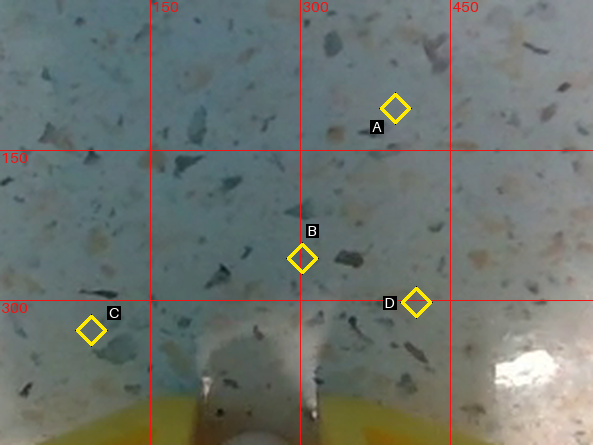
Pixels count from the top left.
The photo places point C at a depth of 3.6 inches.
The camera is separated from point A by 3.2 inches.
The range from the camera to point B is 3.4 inches.
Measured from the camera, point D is 3.5 inches away.
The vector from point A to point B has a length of 0.7 inches.
